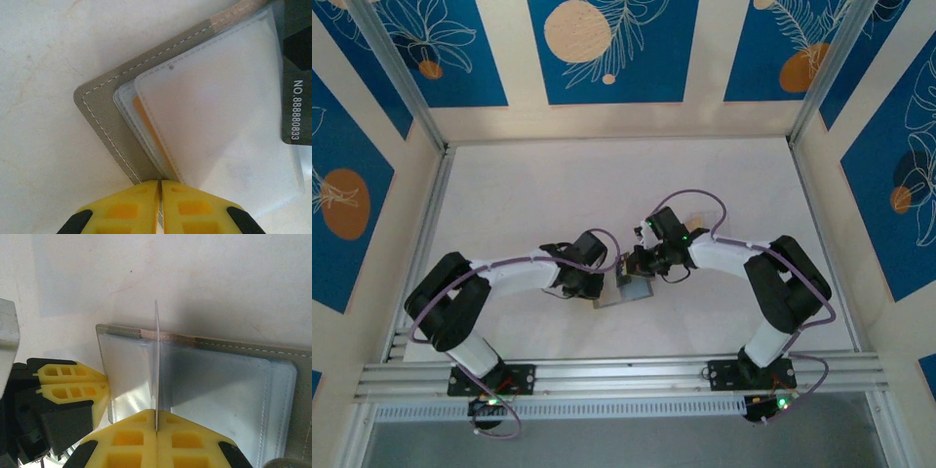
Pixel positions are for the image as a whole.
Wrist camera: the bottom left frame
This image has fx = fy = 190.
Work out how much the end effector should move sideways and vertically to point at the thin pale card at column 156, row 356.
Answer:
Left: 0.1 centimeters, up: 1.1 centimeters
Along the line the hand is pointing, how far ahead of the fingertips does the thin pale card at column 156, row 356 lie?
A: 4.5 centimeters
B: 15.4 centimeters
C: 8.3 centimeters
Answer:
A
